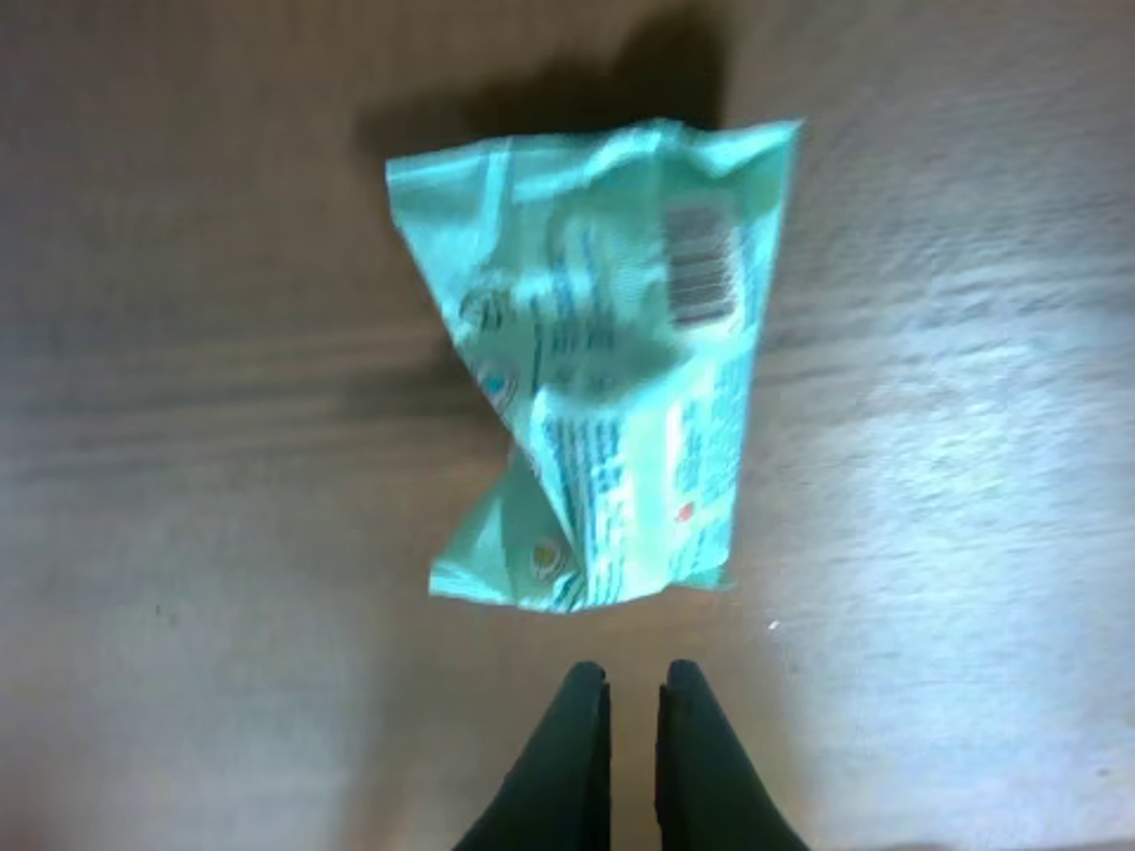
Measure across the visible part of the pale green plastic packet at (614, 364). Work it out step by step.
Real span ≈ 9.7 cm
Edge pixels: (591, 135), (639, 596)
Span in pixels = √((639 - 591)² + (596 - 135)²) = 463 px
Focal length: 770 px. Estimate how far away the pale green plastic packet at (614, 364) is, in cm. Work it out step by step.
Depth = focal length × real span / span in pixels = 770 × 9.7 / 463 = 16.1 cm
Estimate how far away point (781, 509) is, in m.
0.234
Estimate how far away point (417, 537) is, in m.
0.237
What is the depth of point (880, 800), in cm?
33.3
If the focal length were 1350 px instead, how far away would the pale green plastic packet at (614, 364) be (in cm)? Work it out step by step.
Depth = focal length × real span / span in pixels = 1350 × 9.7 / 463 = 28.3 cm
